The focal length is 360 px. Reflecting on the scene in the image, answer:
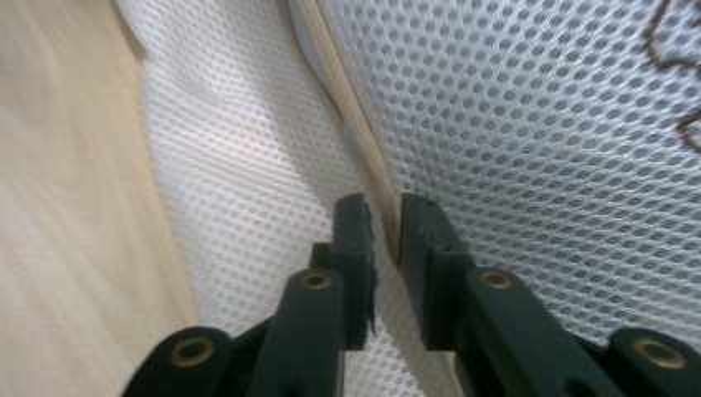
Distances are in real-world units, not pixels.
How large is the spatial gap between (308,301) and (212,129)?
8.3 cm

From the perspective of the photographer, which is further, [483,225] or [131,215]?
[131,215]

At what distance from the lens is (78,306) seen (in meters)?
0.131

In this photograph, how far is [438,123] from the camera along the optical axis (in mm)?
99

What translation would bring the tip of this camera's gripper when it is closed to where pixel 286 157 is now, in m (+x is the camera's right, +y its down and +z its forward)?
(-0.029, -0.019, 0.004)

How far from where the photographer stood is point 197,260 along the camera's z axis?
0.372 ft

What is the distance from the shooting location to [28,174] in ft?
0.451

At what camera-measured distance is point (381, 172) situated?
0.101 metres

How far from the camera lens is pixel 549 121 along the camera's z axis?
0.094 meters

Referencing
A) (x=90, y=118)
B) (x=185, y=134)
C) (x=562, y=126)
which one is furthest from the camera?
(x=90, y=118)

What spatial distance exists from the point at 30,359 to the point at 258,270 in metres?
0.094

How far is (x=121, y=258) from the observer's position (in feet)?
0.448

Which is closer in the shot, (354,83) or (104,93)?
(354,83)

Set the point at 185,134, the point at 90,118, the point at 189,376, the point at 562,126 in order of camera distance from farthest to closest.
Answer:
the point at 90,118, the point at 185,134, the point at 562,126, the point at 189,376

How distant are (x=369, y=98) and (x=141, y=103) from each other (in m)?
0.098

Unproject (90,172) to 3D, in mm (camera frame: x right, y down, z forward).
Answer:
(-102, -10, 141)

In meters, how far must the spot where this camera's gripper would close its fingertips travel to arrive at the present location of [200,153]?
0.062

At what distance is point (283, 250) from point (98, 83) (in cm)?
11.2

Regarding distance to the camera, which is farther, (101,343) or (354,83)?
(101,343)

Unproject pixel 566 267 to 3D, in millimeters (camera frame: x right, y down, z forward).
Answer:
(61, 20, 101)

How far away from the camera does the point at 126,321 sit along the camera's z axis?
133 millimetres

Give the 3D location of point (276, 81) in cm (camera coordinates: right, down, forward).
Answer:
(-2.5, -3.9, 12.2)

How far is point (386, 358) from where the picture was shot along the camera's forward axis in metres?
0.102

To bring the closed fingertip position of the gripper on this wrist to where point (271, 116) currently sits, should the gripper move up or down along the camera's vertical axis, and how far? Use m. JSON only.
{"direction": "up", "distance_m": 0.034}

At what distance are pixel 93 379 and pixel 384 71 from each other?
14.5 centimetres

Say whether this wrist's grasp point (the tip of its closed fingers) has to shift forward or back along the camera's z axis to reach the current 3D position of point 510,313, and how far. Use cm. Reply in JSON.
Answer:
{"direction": "back", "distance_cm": 5.4}

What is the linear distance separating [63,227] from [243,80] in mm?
89
